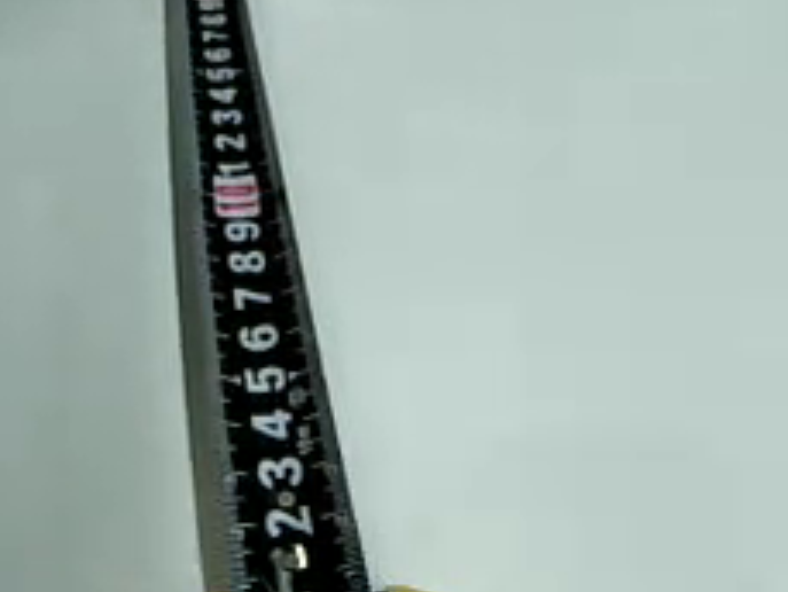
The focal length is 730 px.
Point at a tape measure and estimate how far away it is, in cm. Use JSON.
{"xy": [266, 435], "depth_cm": 14.0}
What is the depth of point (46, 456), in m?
0.141
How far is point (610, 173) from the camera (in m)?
0.201
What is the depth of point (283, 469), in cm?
13.4
